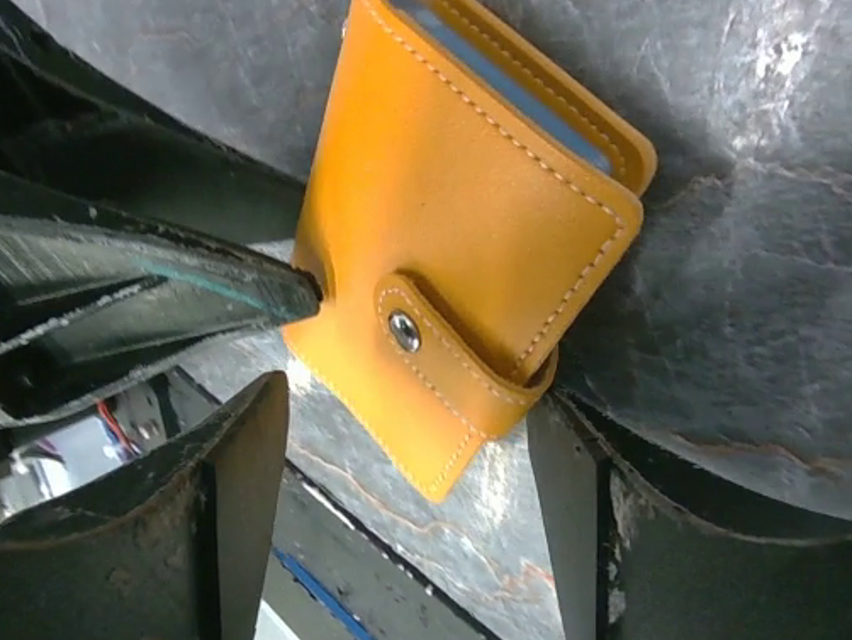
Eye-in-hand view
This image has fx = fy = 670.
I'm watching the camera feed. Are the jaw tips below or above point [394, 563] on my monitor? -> above
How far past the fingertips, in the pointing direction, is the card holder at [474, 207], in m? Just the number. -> 0.007
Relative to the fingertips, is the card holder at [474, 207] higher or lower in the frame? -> higher
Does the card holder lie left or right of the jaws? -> right
